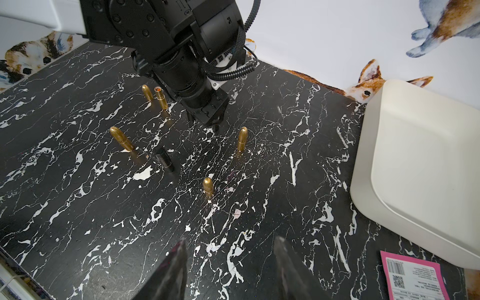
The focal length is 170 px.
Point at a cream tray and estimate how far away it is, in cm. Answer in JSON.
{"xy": [415, 155], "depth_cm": 42.4}
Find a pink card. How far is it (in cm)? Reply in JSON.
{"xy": [413, 278], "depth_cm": 30.4}
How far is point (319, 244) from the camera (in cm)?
32.3
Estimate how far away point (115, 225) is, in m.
0.317
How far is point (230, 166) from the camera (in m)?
0.386
